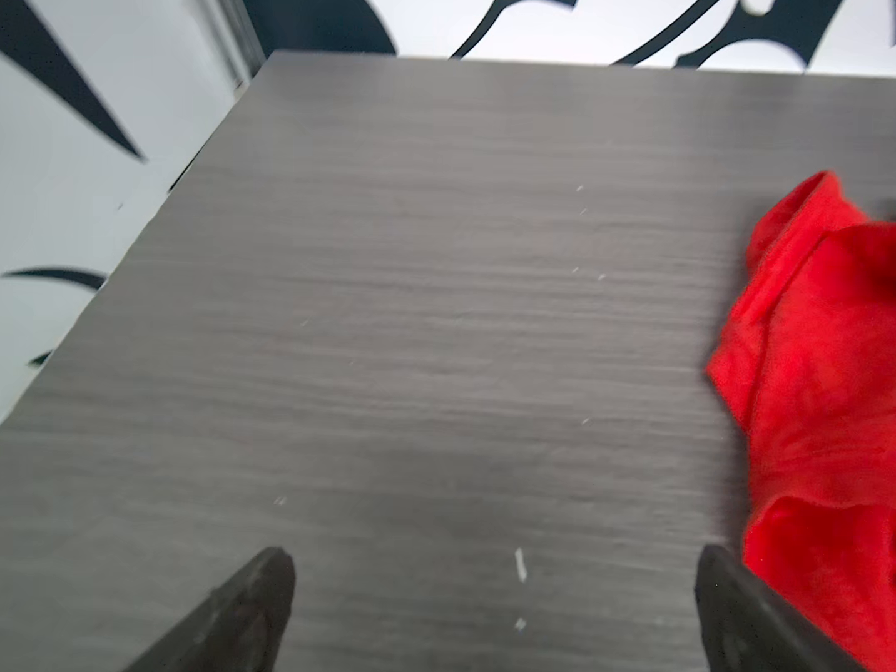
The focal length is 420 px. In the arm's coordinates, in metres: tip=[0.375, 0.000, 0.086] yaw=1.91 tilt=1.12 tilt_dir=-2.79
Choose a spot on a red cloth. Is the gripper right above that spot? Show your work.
Red cloth: pixel (892, 365)
Spot straight below the gripper: (488, 615)
Error right in the picture ≈ 0.158 m
Error up in the picture ≈ 0.073 m
Picture right, in the arm's axes = (cos(yaw), sin(yaw)) = (cos(1.91), sin(1.91)) = (-0.333, 0.943)
Picture up, in the arm's axes = (-sin(yaw), cos(yaw)) = (-0.943, -0.333)
Move = error right × picture right + error up × picture up = 0.158 × (-0.333, 0.943) + 0.073 × (-0.943, -0.333) = (-0.121, 0.125) m
New position = tip + move = (0.375, 0.000) + (-0.121, 0.125) = (0.254, 0.125) m
Length of the move = √((-0.121)² + 0.125²) = 0.174 m
Lined up (within 0.02 m)? 0.174 ≥ 0.02, so no
